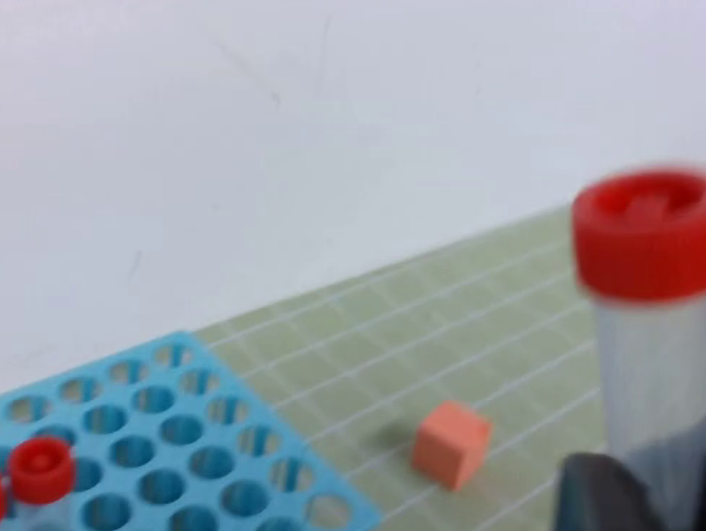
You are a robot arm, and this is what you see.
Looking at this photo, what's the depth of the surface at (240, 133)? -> 61.7 cm.
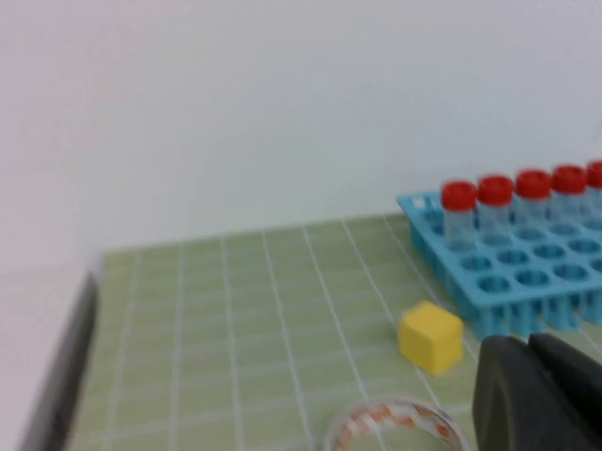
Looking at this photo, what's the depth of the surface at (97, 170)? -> 62.9 cm.
